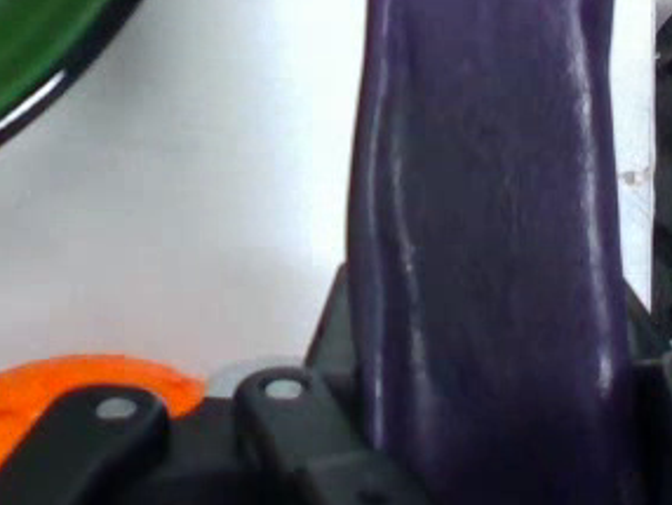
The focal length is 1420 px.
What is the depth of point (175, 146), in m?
0.308
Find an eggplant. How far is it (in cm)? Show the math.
Pixel: (496, 198)
Endpoints: (363, 82), (607, 77)
Apparent size = √((607 - 363)² + (82 - 77)²) = 244 px
Actual size ≈ 2.8 cm
Distance = focal length × actual size / apparent size = 1420 × 2.8 / 244 = 16.3 cm
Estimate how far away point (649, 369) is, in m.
0.153
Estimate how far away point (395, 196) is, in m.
0.159
